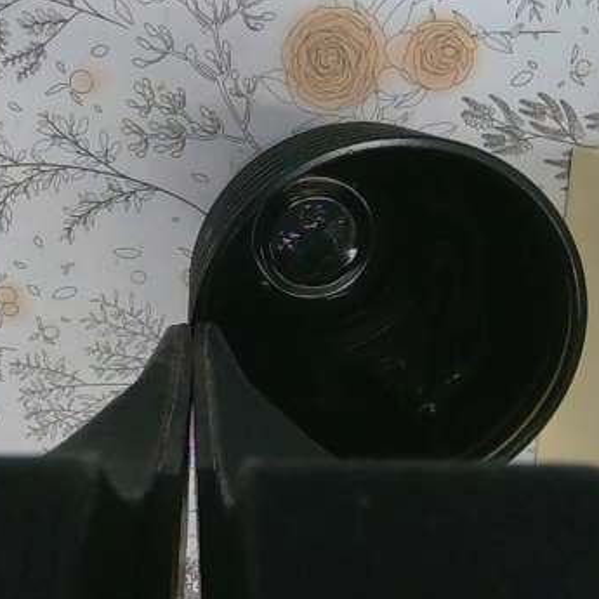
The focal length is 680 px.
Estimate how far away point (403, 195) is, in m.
0.205
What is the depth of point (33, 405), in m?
0.300
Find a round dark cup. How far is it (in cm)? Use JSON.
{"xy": [391, 283], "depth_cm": 22.3}
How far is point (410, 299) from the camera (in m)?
0.212
